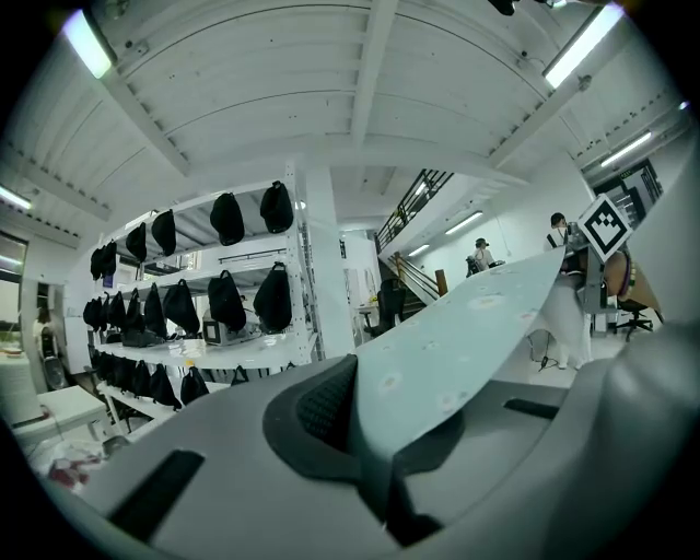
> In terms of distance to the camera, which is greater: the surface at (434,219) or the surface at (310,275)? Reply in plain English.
The farther one is the surface at (434,219).
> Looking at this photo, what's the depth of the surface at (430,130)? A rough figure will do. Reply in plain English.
Looks like 1.4 m.
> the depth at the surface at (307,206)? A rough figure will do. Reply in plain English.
I'd say 1.2 m.
